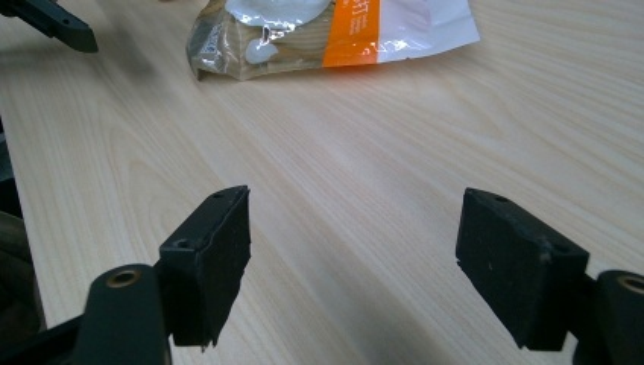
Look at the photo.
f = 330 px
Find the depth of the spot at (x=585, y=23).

8.6in.

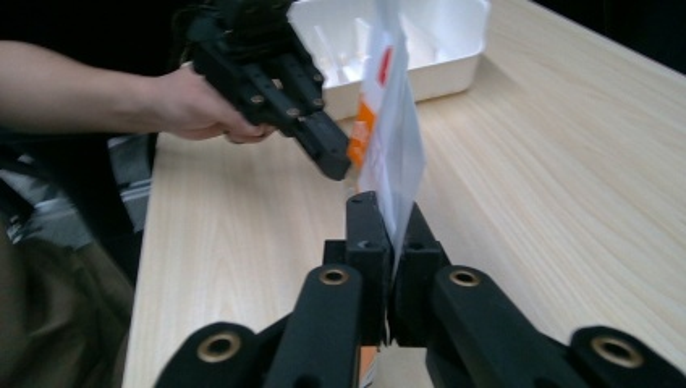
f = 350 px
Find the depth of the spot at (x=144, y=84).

11.7in.

